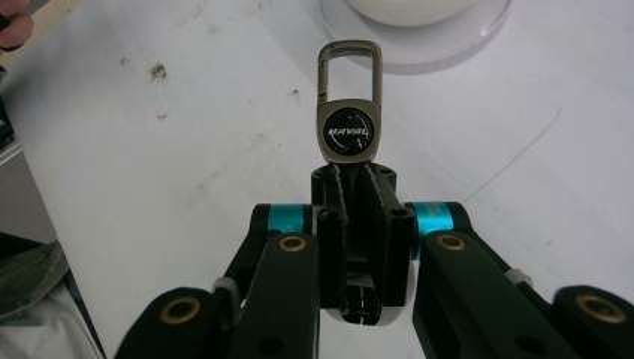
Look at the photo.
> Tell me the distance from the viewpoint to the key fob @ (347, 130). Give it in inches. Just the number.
4.9
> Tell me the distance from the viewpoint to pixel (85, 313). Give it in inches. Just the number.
13.5
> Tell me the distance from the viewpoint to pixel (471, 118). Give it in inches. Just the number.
9.9
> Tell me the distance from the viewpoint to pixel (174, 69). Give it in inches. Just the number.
13.1
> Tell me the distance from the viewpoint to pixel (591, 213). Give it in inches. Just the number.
8.5
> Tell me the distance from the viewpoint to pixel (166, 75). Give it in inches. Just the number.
13.1
